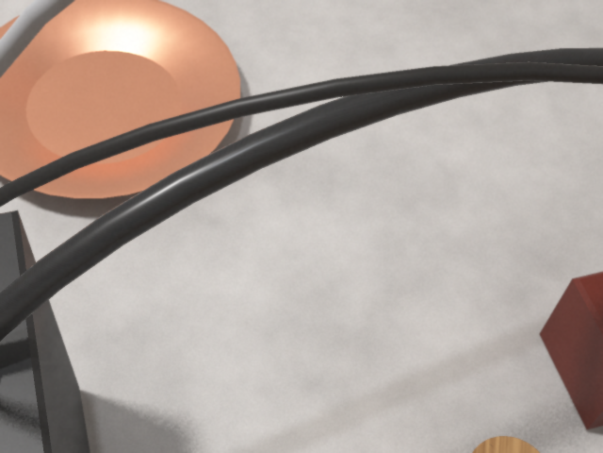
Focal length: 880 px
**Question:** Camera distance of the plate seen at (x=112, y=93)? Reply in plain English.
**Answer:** The plate seen at (x=112, y=93) appears at a camera distance of 20.5 inches.

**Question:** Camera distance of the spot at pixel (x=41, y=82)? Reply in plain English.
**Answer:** The spot at pixel (x=41, y=82) appears at a camera distance of 20.6 inches.

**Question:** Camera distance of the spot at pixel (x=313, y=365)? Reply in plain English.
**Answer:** The spot at pixel (x=313, y=365) appears at a camera distance of 17.0 inches.

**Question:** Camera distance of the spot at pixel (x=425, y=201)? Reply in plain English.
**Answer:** The spot at pixel (x=425, y=201) appears at a camera distance of 19.4 inches.

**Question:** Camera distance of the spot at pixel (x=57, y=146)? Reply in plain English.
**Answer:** The spot at pixel (x=57, y=146) appears at a camera distance of 19.5 inches.

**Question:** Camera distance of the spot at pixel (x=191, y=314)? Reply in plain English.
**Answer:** The spot at pixel (x=191, y=314) appears at a camera distance of 17.5 inches.

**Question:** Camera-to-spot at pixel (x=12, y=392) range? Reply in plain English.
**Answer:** The spot at pixel (x=12, y=392) has a depth from the camera of 10.2 inches.

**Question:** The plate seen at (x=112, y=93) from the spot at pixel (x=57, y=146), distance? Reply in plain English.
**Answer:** The real-world distance between the plate seen at (x=112, y=93) and the spot at pixel (x=57, y=146) is approximately 1.9 inches.

